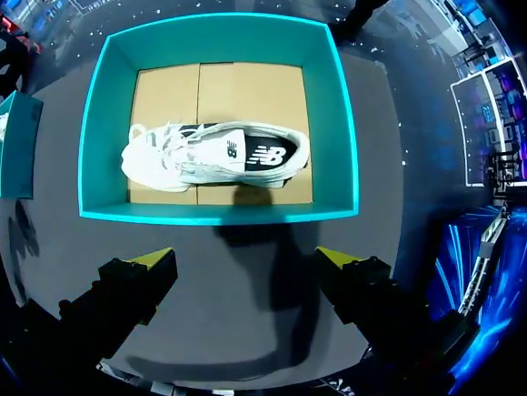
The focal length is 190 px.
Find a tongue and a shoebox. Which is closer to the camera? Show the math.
Tongue: at (221, 149), depth ≈ 23.8 cm
Shoebox: at (211, 67), depth ≈ 33.6 cm
Comparison: 23.8 < 33.6
Closer: tongue
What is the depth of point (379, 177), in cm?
36.3
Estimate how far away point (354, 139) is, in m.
0.214
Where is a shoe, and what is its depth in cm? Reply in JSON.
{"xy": [171, 158], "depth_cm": 23.8}
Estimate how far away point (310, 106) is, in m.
0.331
